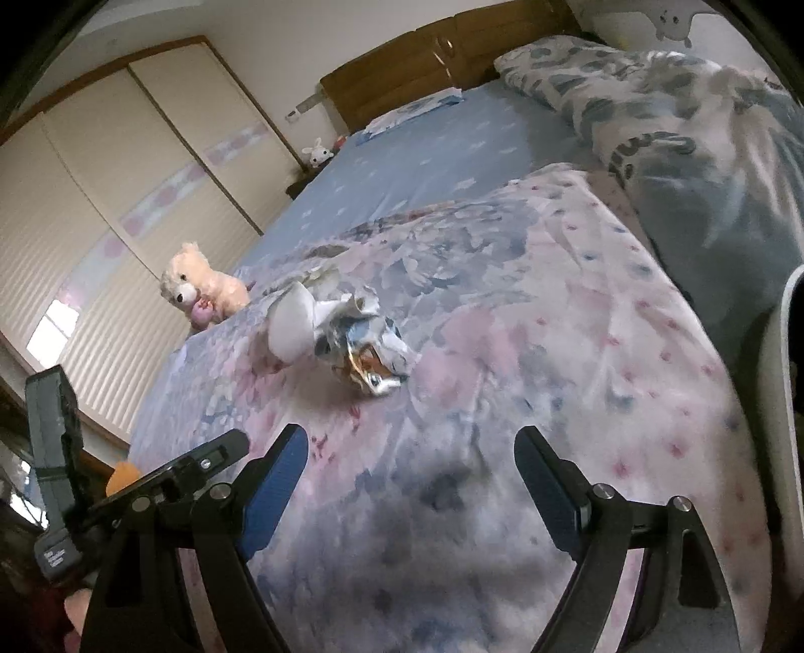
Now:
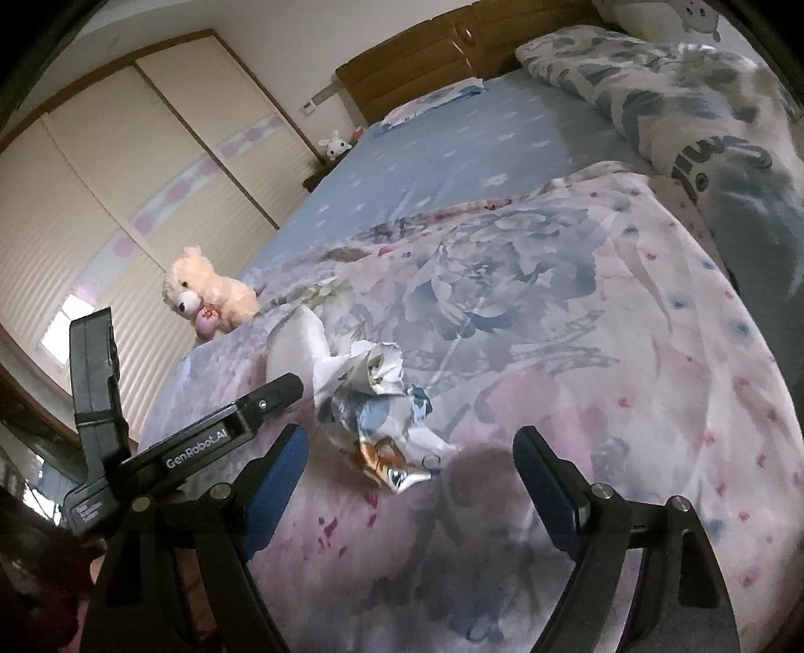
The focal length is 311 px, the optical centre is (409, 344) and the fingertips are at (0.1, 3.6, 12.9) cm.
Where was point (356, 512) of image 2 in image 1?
[343, 425]
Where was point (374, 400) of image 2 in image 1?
[358, 322]
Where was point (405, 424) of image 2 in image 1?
[380, 333]
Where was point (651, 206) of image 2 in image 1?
[580, 193]
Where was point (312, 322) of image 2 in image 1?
[306, 294]
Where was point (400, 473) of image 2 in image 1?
[377, 377]
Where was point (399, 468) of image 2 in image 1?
[376, 372]
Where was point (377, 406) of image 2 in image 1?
[360, 325]
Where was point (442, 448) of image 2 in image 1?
[406, 351]
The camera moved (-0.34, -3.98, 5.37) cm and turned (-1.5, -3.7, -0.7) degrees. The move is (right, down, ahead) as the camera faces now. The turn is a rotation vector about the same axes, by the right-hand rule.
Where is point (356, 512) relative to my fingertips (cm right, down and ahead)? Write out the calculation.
Same point in image 1: (343, 425)
Lens distortion: too large to triangulate
Depth by eye: about 14.1 cm
Right of the camera: about -2.7 cm
Down from the camera: about 8.6 cm
From the fingertips = (right, down, depth) - fingertips = (-2.7, 8.6, 14.1) - (0.1, 3.6, 12.9) = (-2.8, 5.0, 1.2) cm
Is that point where the fingertips would close? no
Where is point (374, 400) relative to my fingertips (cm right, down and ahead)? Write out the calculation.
Same point in image 1: (358, 322)
Lens distortion: small
Corrected for the turn = (358, 322) rotated by (1.5, 3.7, 0.7) degrees = (379, 314)
Shift in y = 314 - 400 = -86 px
Pixels from centre = 314 - 344 = -30 px
Depth = (focal length * move down - pixels from centre * move ahead) / shift = (311 * (-3.98) - (-30) * 5.37) / (-86) = (-1237.78 - (-161.1)) / (-86) = -1076.68 / (-86) = 12.5 cm
Right of the camera = (x - centre x) * depth / focal length = (374 - 409) * 12.5 / 311 = -1.4 cm
Down from the camera = (y - centre y) * depth / focal length = (400 - 344) * 12.5 / 311 = 2.3 cm
From the fingertips = (right, down, depth) - fingertips = (-1.4, 2.3, 12.5) - (0.1, 3.6, 12.9) = (-1.5, -1.3, -0.4) cm
Is that point where the fingertips would close? maybe
